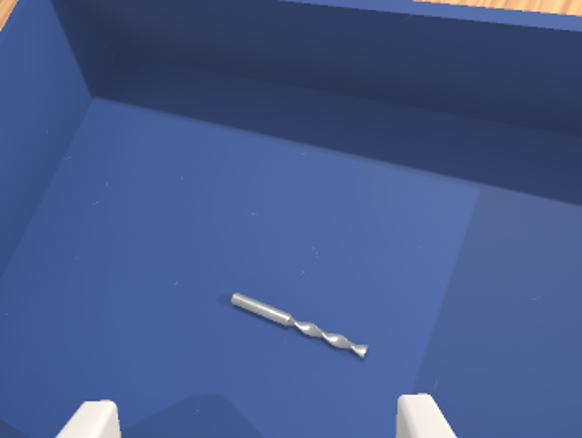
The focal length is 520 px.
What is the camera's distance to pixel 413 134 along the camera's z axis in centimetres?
19.5

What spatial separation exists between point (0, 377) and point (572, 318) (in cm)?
22.0

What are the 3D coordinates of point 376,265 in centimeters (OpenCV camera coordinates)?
(3.0, 1.7, 18.2)

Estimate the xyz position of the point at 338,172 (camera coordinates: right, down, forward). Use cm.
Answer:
(1.8, -1.8, 19.9)

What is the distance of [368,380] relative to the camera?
0.553ft

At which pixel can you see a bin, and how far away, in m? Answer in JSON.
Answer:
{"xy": [338, 212], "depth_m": 0.193}

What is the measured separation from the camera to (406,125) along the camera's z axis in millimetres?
197

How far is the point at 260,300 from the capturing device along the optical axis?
0.625ft

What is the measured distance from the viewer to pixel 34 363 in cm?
21.2

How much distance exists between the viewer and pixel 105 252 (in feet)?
0.725

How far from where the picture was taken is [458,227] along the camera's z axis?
17.7cm

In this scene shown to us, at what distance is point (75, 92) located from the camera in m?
0.246
